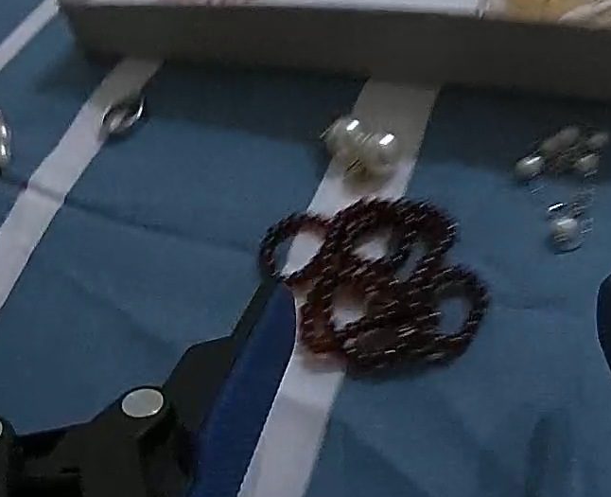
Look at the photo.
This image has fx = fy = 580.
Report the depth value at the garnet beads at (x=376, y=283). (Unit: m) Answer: 0.15
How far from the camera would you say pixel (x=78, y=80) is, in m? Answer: 0.26
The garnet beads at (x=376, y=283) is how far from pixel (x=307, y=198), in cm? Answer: 4
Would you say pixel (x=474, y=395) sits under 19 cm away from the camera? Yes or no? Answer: yes
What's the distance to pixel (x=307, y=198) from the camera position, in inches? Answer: 7
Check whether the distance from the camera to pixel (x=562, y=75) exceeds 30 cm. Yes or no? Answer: no
